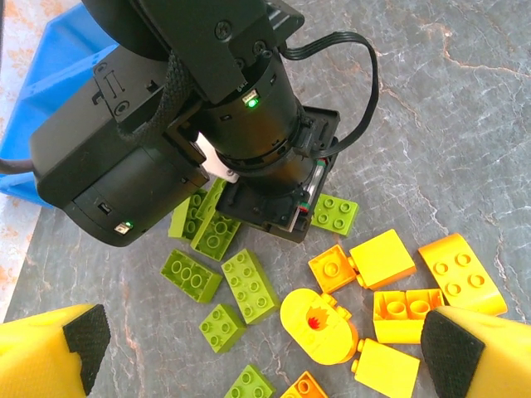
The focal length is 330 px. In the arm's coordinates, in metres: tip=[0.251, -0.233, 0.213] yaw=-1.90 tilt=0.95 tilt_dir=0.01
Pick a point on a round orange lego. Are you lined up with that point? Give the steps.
Round orange lego: at (319, 325)
Going straight down, the gripper lands at: (373, 336)
Offset right in the image ≈ -0.037 m
Offset up in the image ≈ 0.009 m
Image right, in the arm's axes = (cos(yaw), sin(yaw)) = (cos(-1.90), sin(-1.90)) = (-0.323, -0.946)
Image up, in the arm's axes = (-sin(yaw), cos(yaw)) = (0.946, -0.323)
Move = offset right * image right + offset up * image up = -0.037 * (-0.323, -0.946) + 0.009 * (0.946, -0.323) = (0.020, 0.032) m
Goal = tip + move = (0.251, -0.233) + (0.020, 0.032) = (0.271, -0.201) m
Length of the move = sqrt(0.020^2 + 0.032^2) = 0.038 m
Lined up (within 0.02 m)? 0.038 >= 0.02, so no
